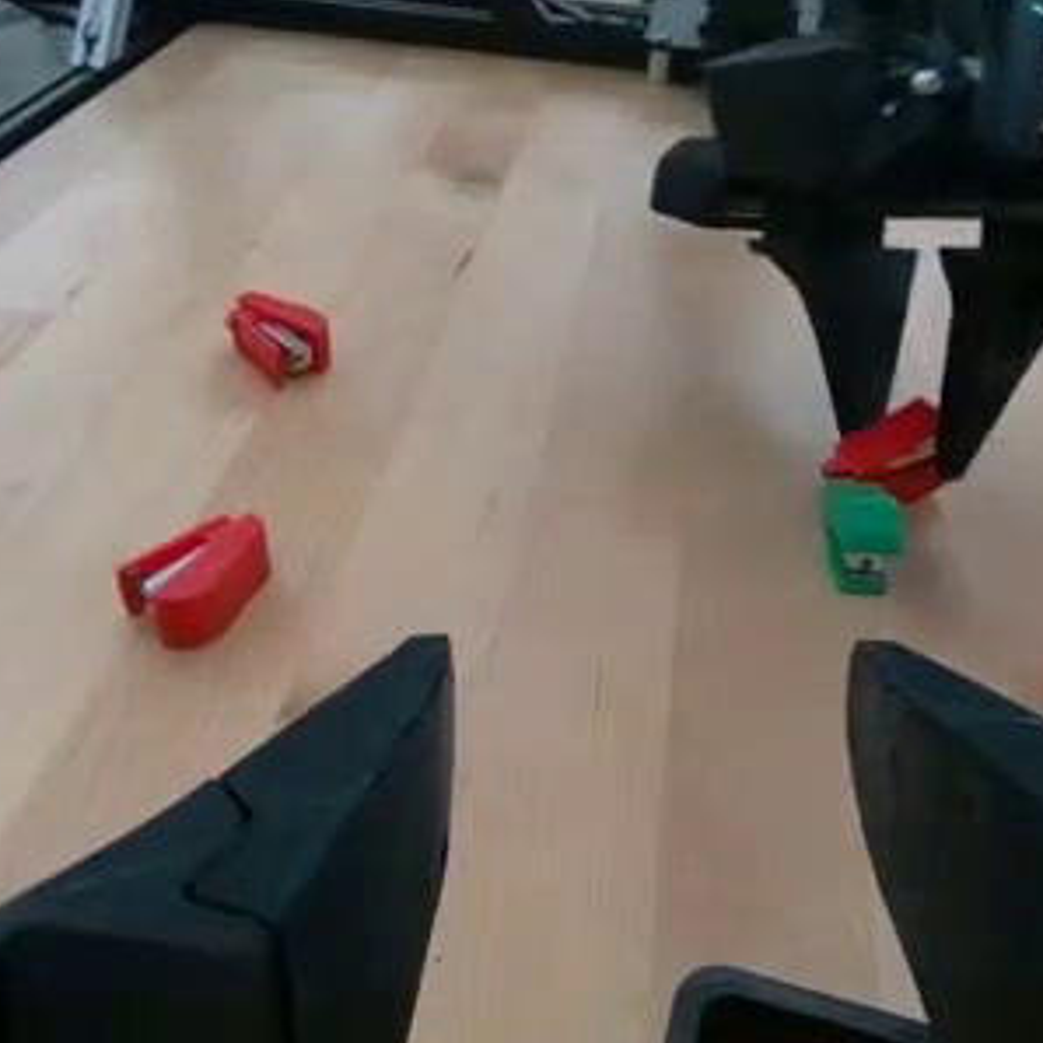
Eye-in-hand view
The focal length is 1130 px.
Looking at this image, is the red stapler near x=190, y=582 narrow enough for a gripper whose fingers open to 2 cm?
nope
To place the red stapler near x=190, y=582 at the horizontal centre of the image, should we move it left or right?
right
